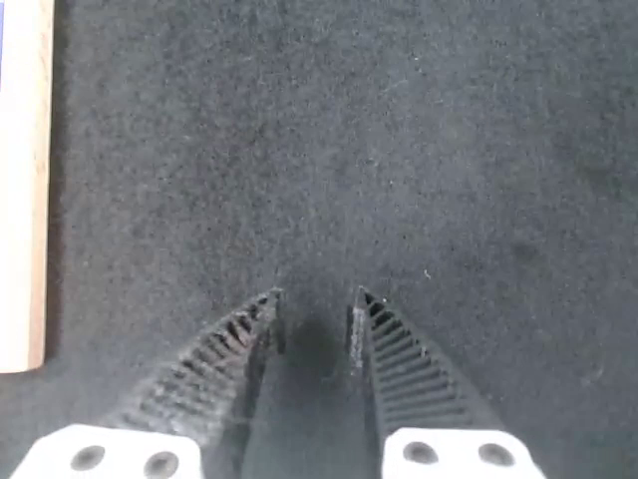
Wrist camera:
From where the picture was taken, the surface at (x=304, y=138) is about 13.9cm away.
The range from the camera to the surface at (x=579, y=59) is 14.6cm.
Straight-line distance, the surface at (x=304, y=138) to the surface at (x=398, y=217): 3.7cm.
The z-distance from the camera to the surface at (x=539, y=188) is 14.3cm.
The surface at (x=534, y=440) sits 13.4cm from the camera.
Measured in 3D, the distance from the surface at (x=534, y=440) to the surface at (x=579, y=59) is 11.9cm.
